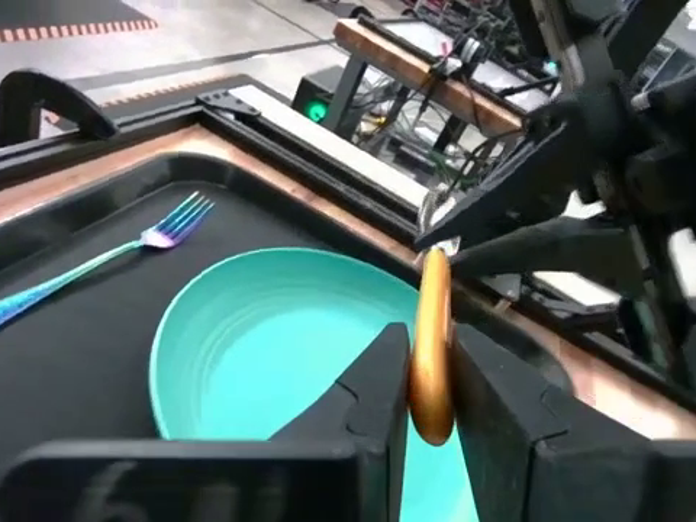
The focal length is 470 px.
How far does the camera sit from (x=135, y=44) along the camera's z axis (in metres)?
2.84

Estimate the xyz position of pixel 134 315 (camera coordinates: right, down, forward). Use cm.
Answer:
(-14.4, 3.7, 33.0)

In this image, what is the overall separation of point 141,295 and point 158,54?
296.8cm

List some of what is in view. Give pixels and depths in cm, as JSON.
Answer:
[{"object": "yellow handle", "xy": [431, 341], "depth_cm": 9.9}]

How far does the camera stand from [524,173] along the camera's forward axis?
180mm

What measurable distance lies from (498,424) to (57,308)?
12.55 inches

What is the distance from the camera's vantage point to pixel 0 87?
1.435 feet

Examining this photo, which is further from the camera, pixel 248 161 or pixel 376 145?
pixel 376 145

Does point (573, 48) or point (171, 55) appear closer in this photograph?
point (573, 48)

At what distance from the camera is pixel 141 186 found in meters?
0.43

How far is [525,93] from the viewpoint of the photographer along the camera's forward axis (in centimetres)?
168.0

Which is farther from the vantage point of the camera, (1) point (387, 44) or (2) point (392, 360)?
(1) point (387, 44)

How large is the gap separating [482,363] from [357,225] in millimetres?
458

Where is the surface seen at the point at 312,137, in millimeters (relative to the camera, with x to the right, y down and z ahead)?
(-48, -173, 663)

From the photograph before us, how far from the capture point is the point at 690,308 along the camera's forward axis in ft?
0.57

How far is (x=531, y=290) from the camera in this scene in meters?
0.54

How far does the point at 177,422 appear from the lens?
0.26 m

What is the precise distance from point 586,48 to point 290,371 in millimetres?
267
